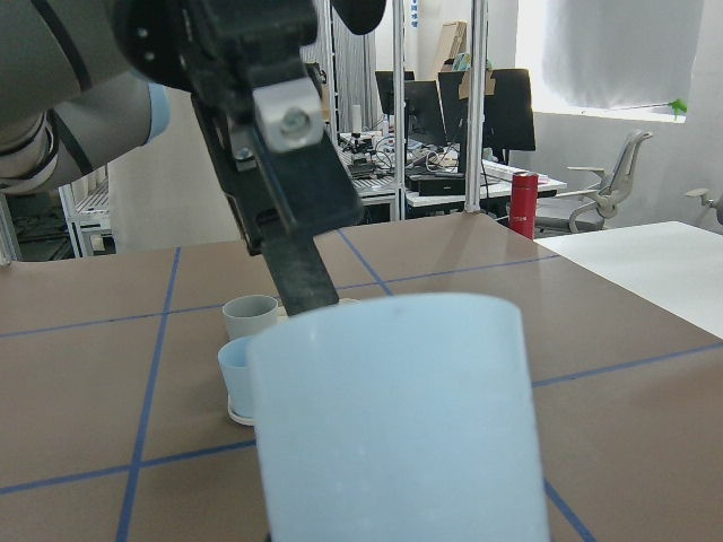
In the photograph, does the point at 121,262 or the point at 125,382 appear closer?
the point at 125,382

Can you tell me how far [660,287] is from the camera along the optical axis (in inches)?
46.56

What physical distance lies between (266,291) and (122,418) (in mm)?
397

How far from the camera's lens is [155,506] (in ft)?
1.668

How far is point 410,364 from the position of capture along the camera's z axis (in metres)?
0.101

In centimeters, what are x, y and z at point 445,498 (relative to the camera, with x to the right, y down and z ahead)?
(1.6, 4.4, 10.0)

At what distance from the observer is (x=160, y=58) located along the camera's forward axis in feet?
0.730

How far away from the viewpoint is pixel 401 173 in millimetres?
2018

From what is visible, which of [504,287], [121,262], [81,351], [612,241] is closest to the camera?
[81,351]

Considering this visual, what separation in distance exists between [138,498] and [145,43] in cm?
46.2

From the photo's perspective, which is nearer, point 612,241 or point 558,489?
point 558,489

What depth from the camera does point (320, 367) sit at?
0.338ft

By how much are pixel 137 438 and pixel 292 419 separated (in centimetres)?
58.3

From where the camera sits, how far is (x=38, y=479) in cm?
55.1

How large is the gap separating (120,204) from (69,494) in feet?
4.676

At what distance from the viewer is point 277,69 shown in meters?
0.179

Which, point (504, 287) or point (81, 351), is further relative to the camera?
point (504, 287)

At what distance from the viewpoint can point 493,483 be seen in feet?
0.341

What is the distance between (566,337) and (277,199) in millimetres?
698

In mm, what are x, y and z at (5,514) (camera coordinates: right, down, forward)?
(-349, 239, 506)

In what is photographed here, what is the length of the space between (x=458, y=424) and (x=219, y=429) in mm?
571

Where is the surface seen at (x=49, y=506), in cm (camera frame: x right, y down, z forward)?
(-31.0, 23.5, 51.4)

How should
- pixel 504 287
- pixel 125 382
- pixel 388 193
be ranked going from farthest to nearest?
pixel 388 193 > pixel 504 287 > pixel 125 382
